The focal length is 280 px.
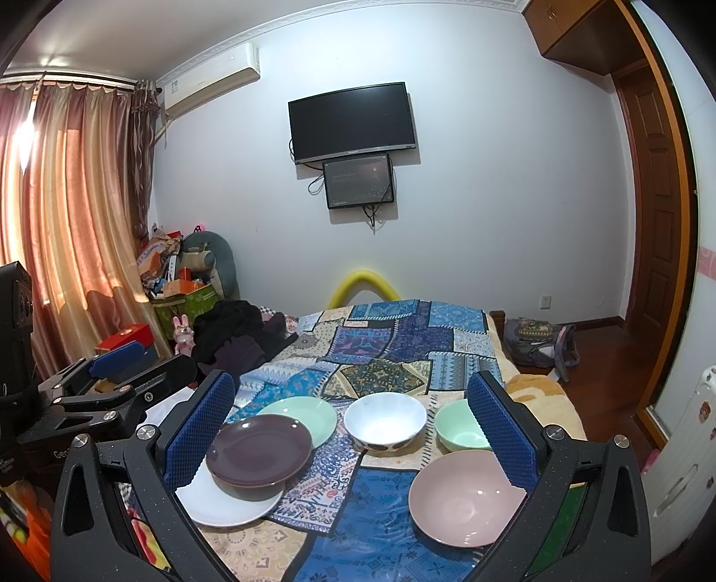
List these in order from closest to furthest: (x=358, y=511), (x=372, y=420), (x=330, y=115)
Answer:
(x=358, y=511), (x=372, y=420), (x=330, y=115)

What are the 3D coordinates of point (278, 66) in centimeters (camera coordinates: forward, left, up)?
(134.2, 48.5, 157.1)

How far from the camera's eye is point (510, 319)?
1.548 meters

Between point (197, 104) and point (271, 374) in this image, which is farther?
point (197, 104)

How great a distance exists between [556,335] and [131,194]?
9.916ft

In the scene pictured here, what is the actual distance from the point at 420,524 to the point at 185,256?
1.990m

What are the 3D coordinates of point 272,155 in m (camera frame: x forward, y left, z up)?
(1.568, 0.500, 0.917)

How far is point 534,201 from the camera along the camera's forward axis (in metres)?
1.363

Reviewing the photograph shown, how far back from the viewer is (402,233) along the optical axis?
1596 millimetres

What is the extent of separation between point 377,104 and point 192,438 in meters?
1.693

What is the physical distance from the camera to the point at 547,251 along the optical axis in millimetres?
1443

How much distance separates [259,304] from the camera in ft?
6.318

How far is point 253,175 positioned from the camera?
5.360 feet

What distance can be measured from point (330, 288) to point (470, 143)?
127.8 cm

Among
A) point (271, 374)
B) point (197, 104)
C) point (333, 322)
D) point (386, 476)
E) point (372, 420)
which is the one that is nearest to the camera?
point (386, 476)

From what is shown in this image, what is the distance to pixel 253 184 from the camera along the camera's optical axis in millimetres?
1653

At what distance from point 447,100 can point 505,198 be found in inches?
27.26

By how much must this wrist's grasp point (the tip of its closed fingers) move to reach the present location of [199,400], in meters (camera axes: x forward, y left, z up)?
(-0.043, 0.057, -0.002)

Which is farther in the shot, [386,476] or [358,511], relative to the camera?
[386,476]

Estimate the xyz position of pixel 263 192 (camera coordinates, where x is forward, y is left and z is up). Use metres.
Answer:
(1.659, 0.563, 0.687)

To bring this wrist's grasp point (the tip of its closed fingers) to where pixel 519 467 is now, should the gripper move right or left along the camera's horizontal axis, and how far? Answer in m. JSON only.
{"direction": "right", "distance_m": 0.054}

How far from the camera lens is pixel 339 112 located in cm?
134.9

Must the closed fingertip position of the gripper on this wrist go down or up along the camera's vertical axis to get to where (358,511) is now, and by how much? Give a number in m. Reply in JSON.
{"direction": "down", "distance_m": 0.252}

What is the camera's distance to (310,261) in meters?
1.758

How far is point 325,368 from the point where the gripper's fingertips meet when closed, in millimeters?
602

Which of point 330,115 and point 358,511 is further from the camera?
point 330,115

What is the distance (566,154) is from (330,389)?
6.342 feet
